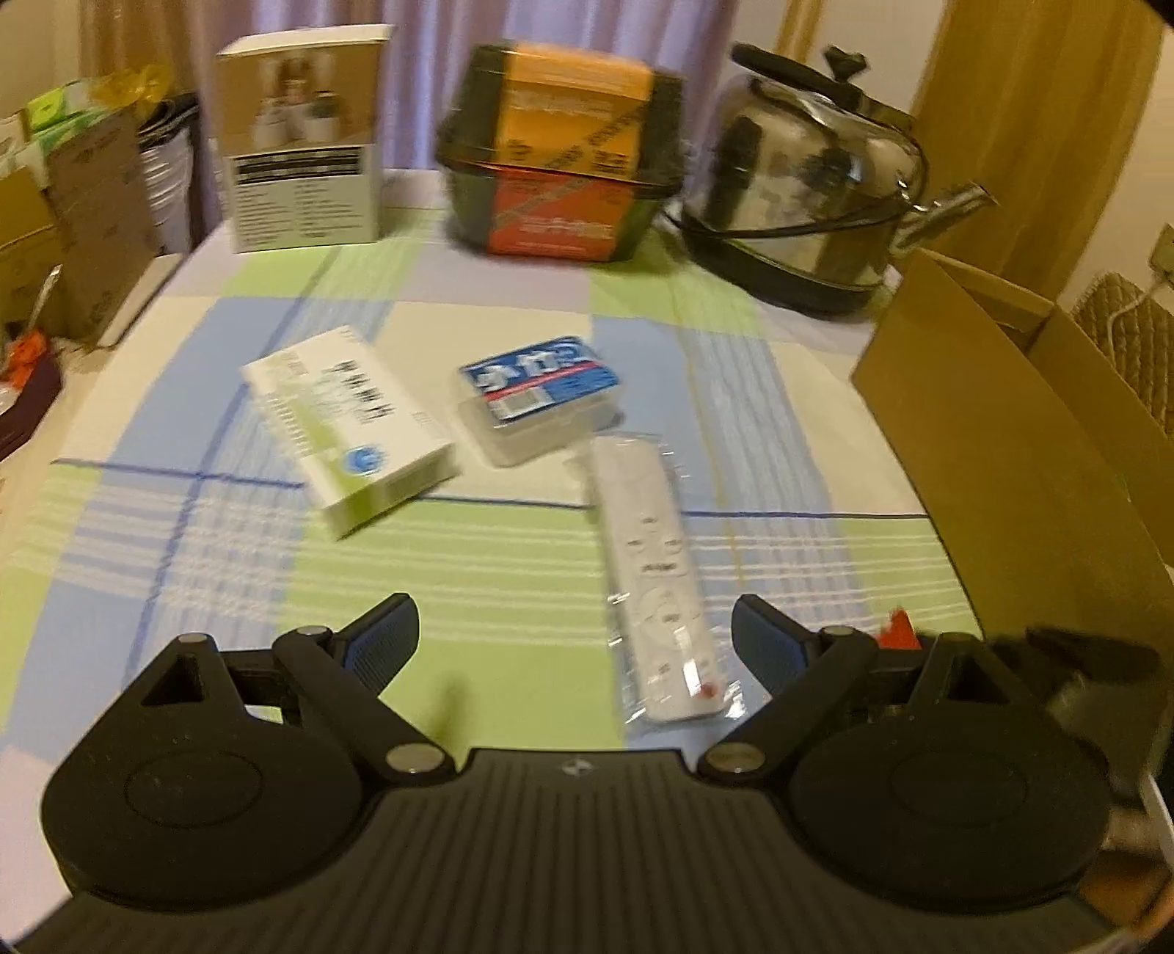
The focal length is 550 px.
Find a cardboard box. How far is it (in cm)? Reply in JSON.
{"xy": [295, 117], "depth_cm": 31.2}
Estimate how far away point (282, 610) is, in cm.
21.0
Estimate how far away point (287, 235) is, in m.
0.39
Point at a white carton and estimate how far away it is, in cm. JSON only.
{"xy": [365, 445], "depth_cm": 24.8}
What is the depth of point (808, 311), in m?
0.46
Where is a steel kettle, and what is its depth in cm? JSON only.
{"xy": [808, 183], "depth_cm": 38.6}
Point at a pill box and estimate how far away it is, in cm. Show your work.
Location: (527, 402)
Opposite edges: (466, 424), (611, 369)
Span in pixels = sqrt((611 - 466)^2 + (424 - 369)^2) = 155 px
Actual span ≈ 8.6 cm
Depth = focal length * actual span / span in pixels = 550 * 8.6 / 155 = 30.5 cm
